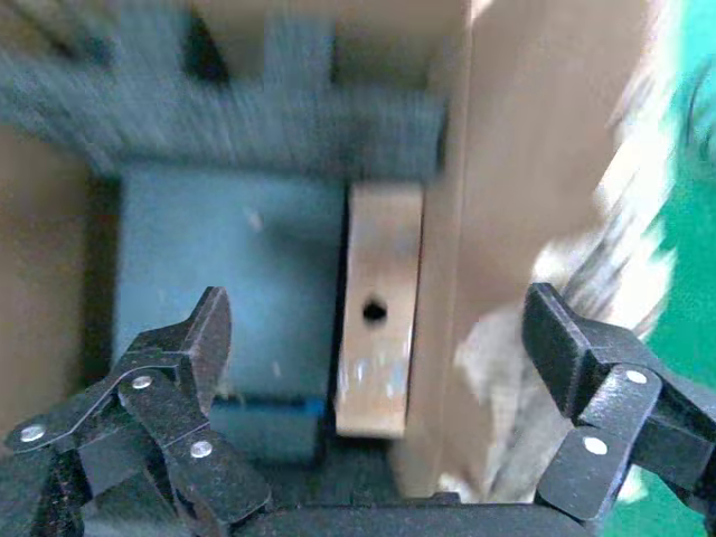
Depth of point (x=675, y=327) from the viewer? Give it in meters. Reply in plain English. -> Point (x=675, y=327) appears at a camera distance of 0.331 m.
Can you measure point (x=167, y=188) to point (x=227, y=206)? Give it in meters. Reply in plain English. -> Between point (x=167, y=188) and point (x=227, y=206), the distance is 0.037 m.
Checking: how far is point (x=251, y=241) from my camera right now? Give it in meters. Reply in plain English. -> From the look of it, point (x=251, y=241) is 0.298 m from the camera.
What's the depth of point (x=339, y=204) in this frame? Give it in meters. Reply in plain English. -> The depth of point (x=339, y=204) is 0.299 m.
